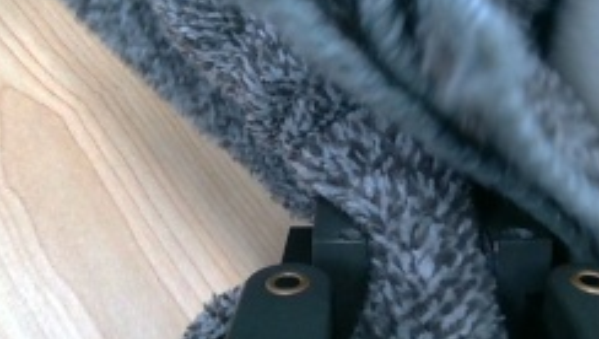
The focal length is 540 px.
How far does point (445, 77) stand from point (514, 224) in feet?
0.079

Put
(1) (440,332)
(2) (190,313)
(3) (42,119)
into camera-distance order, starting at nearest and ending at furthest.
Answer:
(1) (440,332)
(2) (190,313)
(3) (42,119)

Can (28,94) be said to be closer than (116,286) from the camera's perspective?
No

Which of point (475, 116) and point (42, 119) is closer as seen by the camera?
point (475, 116)

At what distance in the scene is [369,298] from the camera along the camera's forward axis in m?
0.076

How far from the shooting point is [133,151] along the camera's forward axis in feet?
0.522

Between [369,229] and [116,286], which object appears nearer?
[369,229]

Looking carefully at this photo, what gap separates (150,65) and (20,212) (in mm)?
80

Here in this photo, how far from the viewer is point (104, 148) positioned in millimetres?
161

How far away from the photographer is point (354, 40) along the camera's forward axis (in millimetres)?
78

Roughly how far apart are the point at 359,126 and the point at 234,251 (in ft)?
0.231

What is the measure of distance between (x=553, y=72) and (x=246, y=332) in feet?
0.186

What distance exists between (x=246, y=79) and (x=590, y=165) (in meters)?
0.055

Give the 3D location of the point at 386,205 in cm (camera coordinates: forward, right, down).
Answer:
(7.8, 1.3, 0.5)

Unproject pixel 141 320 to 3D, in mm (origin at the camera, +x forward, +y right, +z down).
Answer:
(142, -40, 38)

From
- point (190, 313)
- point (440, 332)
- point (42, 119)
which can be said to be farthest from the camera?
point (42, 119)

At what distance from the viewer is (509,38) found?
0.232ft

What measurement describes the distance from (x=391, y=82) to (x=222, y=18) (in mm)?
29

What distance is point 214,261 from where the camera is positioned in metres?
0.143

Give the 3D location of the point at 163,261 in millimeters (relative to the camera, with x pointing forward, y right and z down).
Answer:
(146, -35, 24)

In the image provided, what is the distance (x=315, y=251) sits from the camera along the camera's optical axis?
0.078 meters

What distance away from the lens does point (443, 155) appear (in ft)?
0.257

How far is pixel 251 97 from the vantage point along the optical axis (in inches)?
3.51
